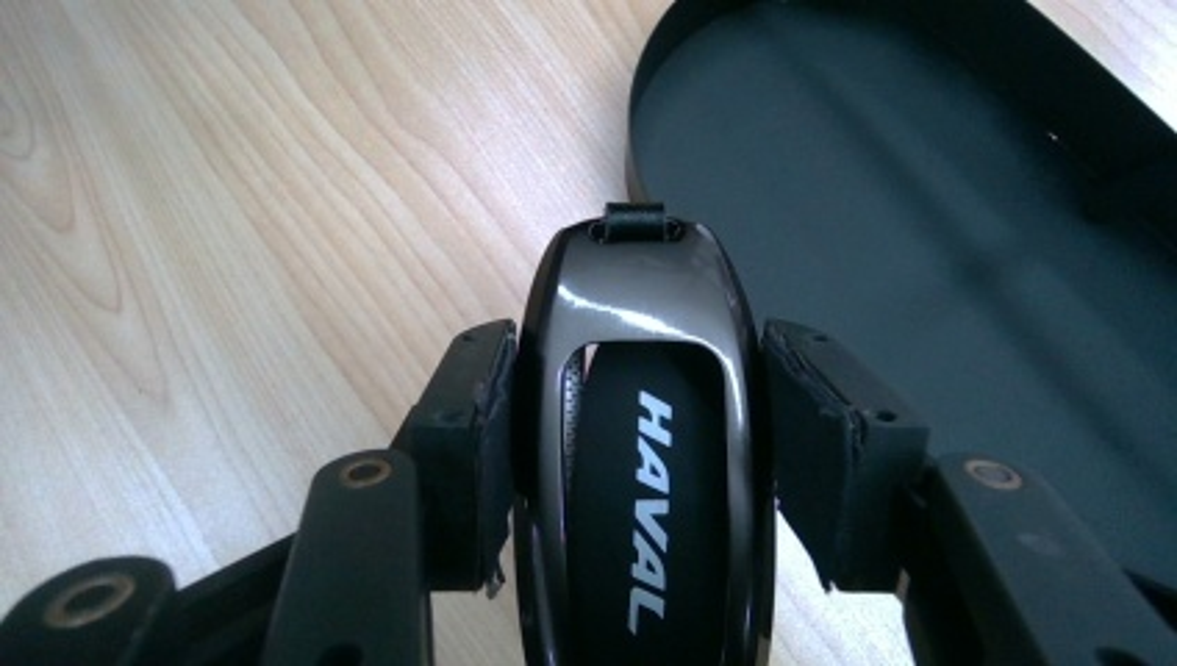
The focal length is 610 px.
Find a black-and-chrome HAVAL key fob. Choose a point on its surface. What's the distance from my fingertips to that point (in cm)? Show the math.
Where the fingertips would meet: pixel (635, 367), depth ≈ 11.2 cm
Black-and-chrome HAVAL key fob: pixel (642, 478), depth ≈ 8.5 cm
Ahead = object depth - fingertip depth = 8.5 - 11.2 = -2.7 cm
Right of the fingertips ≈ -0.1 cm
Down from the fingertips ≈ 1.4 cm
Straight-line distance = √(ahead² + right² + down²) = √((-2.7)² + (-0.1)² + 1.4²) = 3.0 cm
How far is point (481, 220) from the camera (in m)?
0.221
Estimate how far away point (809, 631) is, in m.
0.188
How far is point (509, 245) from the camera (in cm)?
21.9
